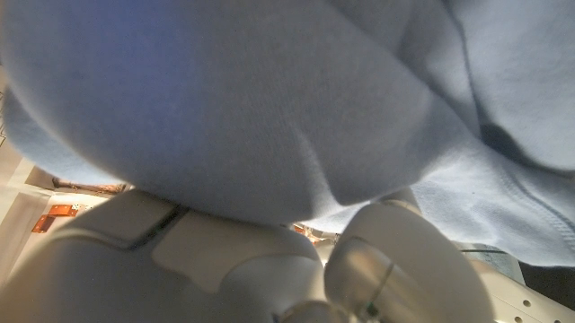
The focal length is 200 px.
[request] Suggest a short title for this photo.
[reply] Fabric Close Above a Gripper
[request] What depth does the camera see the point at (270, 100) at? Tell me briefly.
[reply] Looks like 5.7 centimetres.
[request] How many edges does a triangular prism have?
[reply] Nine edges
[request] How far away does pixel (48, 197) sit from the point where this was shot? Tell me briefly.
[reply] Roughly 40.8 centimetres from the viewpoint.
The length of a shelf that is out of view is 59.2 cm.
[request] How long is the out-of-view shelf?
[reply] The shelf is 59.2 cm long.
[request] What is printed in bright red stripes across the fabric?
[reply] The fabric has no red stripes; it is a plain pale blue-grey.
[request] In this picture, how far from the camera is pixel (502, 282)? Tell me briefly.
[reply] 26.6 centimetres or so.
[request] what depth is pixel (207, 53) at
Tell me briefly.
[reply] Depth: 5.1 centimetres.
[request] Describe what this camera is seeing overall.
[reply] Soft, pale blue-grey fabric fills most of the upper part of the view, hanging in folds close to the lens. Below it are smooth, light-coloured gripper parts, and small bits of a brighter background with some orange show at the left.
